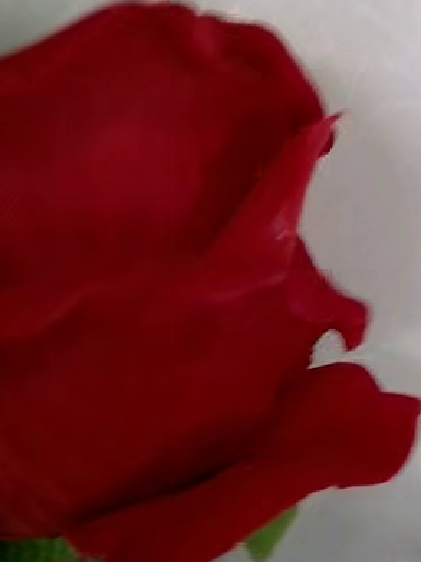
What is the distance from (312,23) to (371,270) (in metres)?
0.044

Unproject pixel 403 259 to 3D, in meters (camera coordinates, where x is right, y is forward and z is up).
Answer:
(0.035, 0.101, 0.004)

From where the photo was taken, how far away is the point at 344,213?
3.96 inches

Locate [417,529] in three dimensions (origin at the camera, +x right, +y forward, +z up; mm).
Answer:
(42, 113, -51)

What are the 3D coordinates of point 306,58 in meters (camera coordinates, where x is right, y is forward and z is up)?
(0.016, 0.095, 0.038)

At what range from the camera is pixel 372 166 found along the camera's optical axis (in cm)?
9.8

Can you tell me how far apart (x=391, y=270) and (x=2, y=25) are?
8.3 cm

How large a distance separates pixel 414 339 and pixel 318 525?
0.044 meters

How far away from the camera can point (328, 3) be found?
0.093 metres

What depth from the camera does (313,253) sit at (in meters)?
0.103

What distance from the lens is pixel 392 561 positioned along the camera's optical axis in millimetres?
116

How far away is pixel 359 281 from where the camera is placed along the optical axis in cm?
10.3

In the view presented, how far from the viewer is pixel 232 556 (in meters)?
0.121

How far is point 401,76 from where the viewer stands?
9.4cm

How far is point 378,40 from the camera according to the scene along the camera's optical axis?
9.3cm
